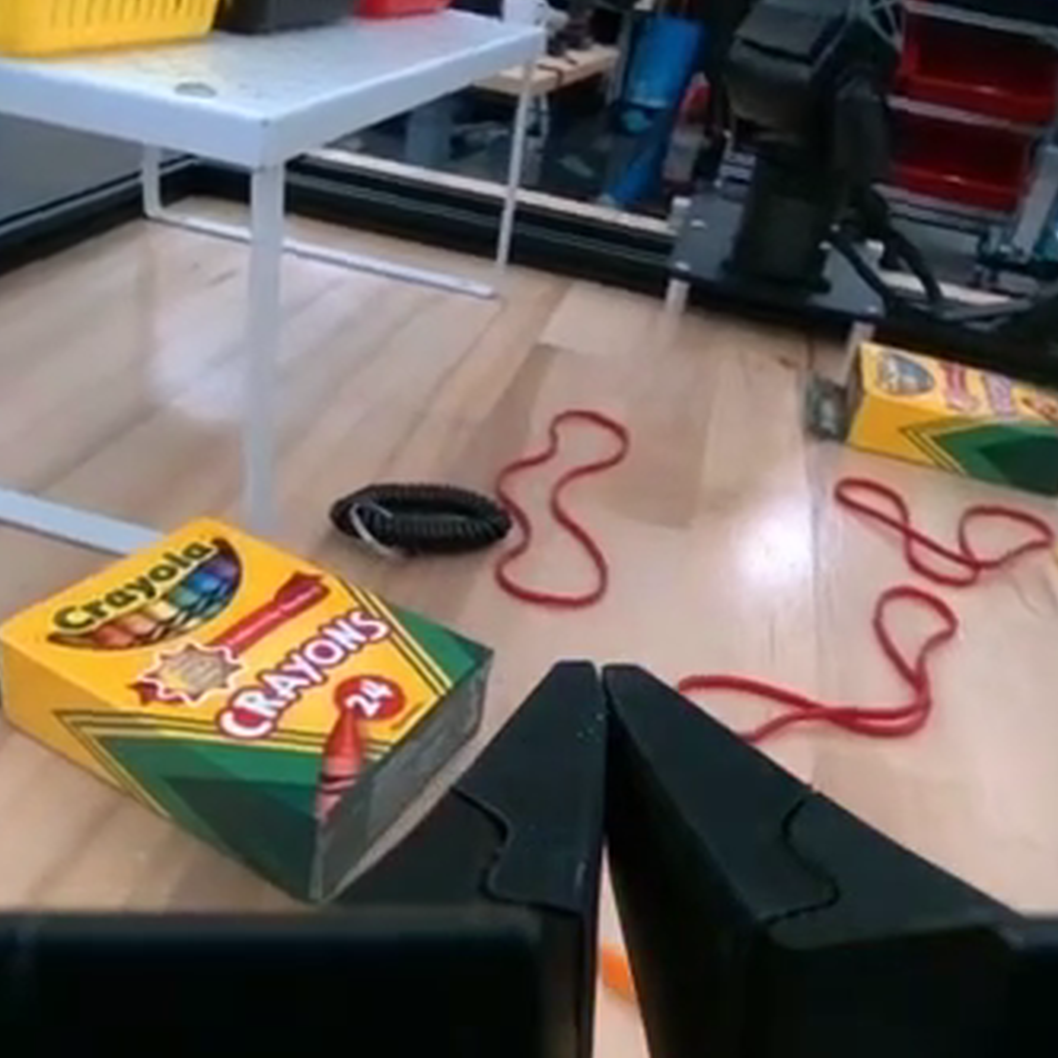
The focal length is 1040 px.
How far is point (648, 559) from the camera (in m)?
0.363
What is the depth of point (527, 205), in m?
0.666
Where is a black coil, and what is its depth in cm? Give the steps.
Pixel: (412, 517)
Endpoints: (329, 519), (508, 519)
Span in pixels = 508 - 329 = 179 px
Physical span ≈ 6.0 cm
Distance from the camera = focal length · physical span / span in pixels = 1040 · 6.0 / 179 = 34.9 cm
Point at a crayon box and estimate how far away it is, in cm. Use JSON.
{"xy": [256, 699], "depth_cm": 23.2}
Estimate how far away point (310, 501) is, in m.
0.360
